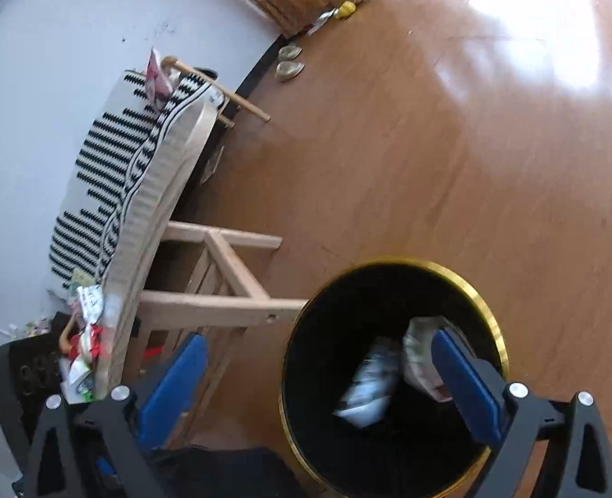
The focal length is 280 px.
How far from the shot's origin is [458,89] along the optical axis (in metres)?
0.597

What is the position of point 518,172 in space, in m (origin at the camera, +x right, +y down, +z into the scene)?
(0.437, -0.163, 0.433)

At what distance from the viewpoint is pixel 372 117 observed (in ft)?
2.647

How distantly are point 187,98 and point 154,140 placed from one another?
237 mm

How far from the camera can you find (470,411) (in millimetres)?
70

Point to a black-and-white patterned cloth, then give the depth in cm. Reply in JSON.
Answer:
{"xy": [116, 165], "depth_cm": 135.3}

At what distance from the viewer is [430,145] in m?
0.620

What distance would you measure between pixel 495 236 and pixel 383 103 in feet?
1.897

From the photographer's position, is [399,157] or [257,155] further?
[257,155]

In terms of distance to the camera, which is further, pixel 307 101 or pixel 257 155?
pixel 257 155

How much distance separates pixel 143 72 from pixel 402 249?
1.822m

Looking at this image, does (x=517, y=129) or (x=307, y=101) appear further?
(x=307, y=101)

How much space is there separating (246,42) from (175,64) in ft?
3.318

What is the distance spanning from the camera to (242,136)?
61.12 inches

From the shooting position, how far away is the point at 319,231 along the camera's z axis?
2.634ft

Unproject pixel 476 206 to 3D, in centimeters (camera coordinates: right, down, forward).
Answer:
(35.1, -9.2, 49.2)

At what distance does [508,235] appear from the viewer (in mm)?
425

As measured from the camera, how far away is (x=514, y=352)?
0.353 metres
